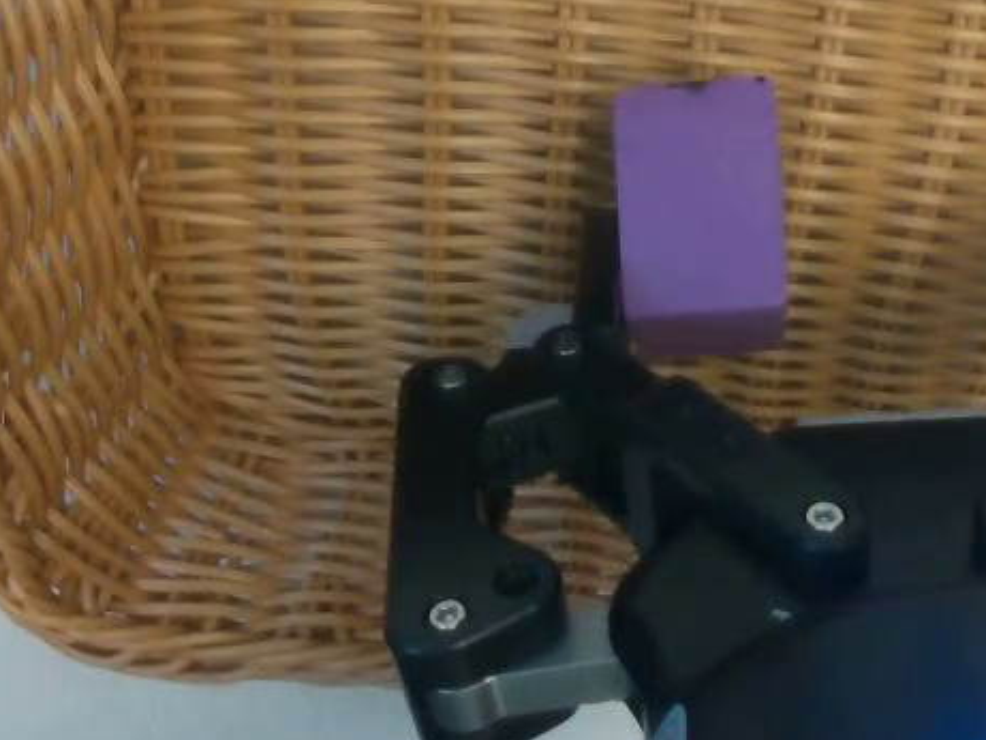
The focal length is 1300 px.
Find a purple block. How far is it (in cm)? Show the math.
Position in the image: (696, 144)
Edges: (618, 221), (780, 213)
Apparent size = √((780 - 618)² + (221 - 213)²) = 162 px
Actual size ≈ 2.7 cm
Distance = focal length · actual size / apparent size = 1300 · 2.7 / 162 = 21.7 cm
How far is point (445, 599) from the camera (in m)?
0.143
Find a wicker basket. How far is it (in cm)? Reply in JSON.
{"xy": [291, 116], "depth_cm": 25.8}
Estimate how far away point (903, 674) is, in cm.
11.3
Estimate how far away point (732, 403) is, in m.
0.303
